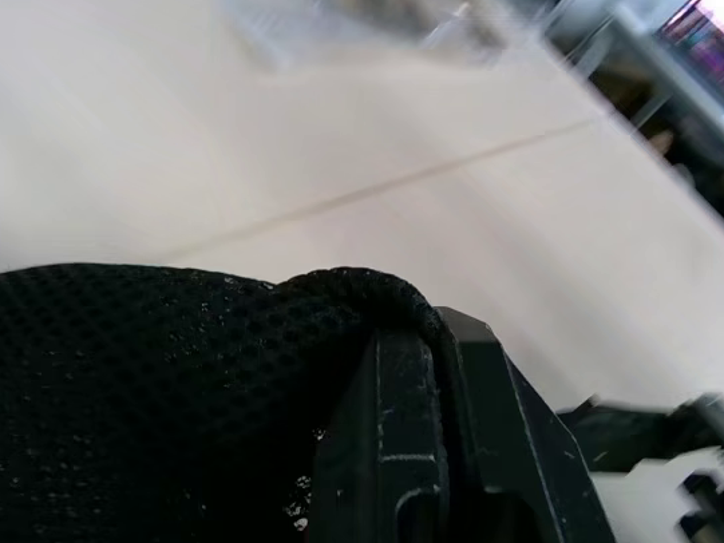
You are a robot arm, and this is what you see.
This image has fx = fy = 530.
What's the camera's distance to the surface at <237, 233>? 23.4 cm
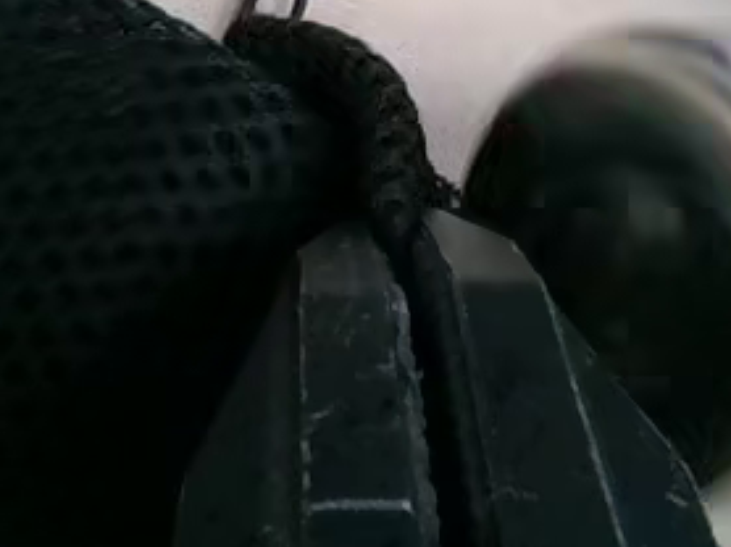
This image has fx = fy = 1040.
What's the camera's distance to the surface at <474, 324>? 7.1 cm
